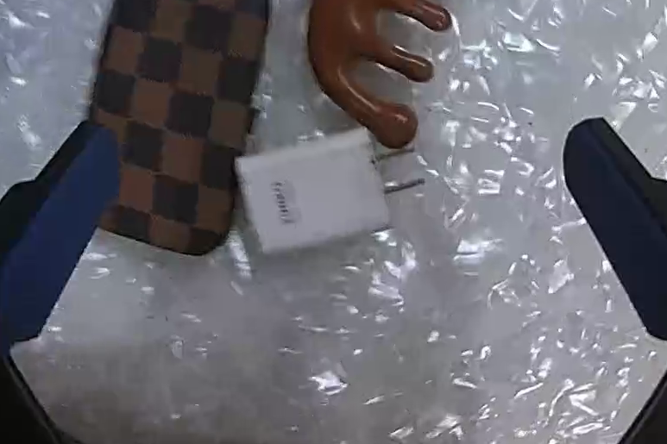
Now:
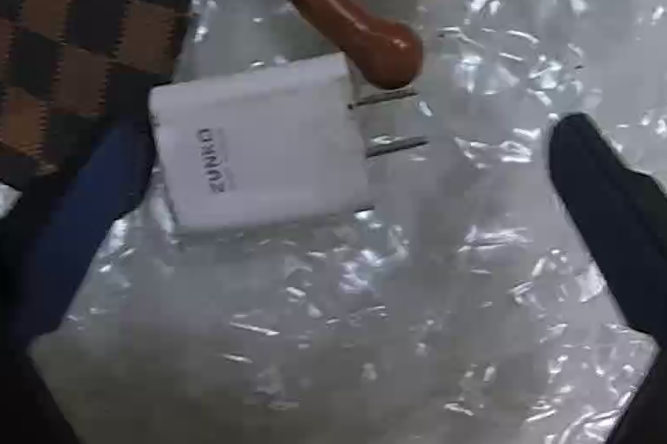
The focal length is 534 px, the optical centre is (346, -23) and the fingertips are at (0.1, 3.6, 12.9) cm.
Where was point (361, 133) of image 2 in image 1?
[380, 179]
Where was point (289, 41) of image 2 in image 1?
[325, 120]
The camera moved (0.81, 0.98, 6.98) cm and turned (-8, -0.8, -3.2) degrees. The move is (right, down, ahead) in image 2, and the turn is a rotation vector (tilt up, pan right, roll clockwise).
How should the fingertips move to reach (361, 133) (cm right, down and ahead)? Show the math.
In image 1: (380, 179)
Lens distortion: too large to triangulate
Depth by eye: about 12.2 cm
Right of the camera = (x - centre x) * depth / focal length = (361 - 346) * 12.2 / 534 = 0.3 cm
Down from the camera = (y - centre y) * depth / focal length = (133 - (-23)) * 12.2 / 534 = 3.6 cm
From the fingertips = (right, down, depth) - fingertips = (0.3, 3.6, 12.2) - (0.1, 3.6, 12.9) = (0.2, 0.0, -0.7) cm
Between the fingers? yes
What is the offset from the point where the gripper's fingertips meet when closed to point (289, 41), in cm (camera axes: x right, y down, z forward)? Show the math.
In image 1: (325, 120)
Lens distortion: small
Corrected for the turn = (325, 120) rotated by (8, 0.8, 3.2) degrees = (327, 41)
Shift in x = 327 - 289 = 38 px
Pixels from centre = 327 - 346 = -19 px
Depth = (focal length * move right - pixels from centre * move ahead) / shift = (534 * 0.81 - (-19) * 6.98) / 38 = (432.54 - (-132.62)) / 38 = 565.16 / 38 = 14.9 cm
Right of the camera = (x - centre x) * depth / focal length = (289 - 346) * 14.9 / 534 = -1.6 cm
Down from the camera = (y - centre y) * depth / focal length = (41 - (-23)) * 14.9 / 534 = 1.8 cm
From the fingertips = (right, down, depth) - fingertips = (-1.6, 1.8, 14.9) - (0.1, 3.6, 12.9) = (-1.7, -1.8, 2.0) cm
Between the fingers? no
